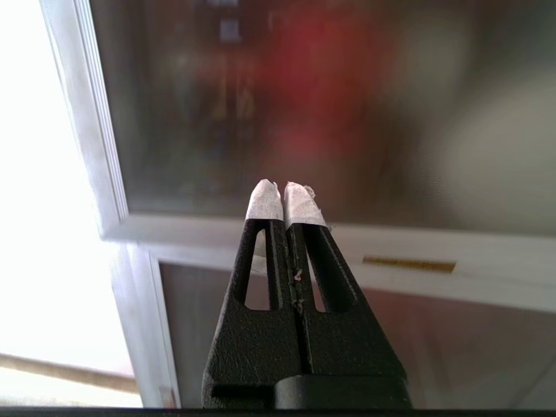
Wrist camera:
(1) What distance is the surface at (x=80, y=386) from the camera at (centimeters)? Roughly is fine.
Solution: Depth: 101 cm.
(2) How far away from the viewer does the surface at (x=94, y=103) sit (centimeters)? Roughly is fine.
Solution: It's about 32 cm away.
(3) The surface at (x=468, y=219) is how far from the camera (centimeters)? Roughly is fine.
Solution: Around 35 cm.
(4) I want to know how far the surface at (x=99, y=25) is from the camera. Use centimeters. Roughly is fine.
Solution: About 29 cm from the camera.
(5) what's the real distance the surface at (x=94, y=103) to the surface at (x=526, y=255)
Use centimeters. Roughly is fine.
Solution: Around 42 cm.
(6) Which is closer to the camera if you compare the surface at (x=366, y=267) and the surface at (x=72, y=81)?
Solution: It looks like the surface at (x=72, y=81) is nearer.
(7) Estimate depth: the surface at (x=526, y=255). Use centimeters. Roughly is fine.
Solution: The depth is 36 cm.
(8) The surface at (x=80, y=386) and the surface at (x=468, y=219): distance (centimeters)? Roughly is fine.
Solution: I'd say 110 cm.
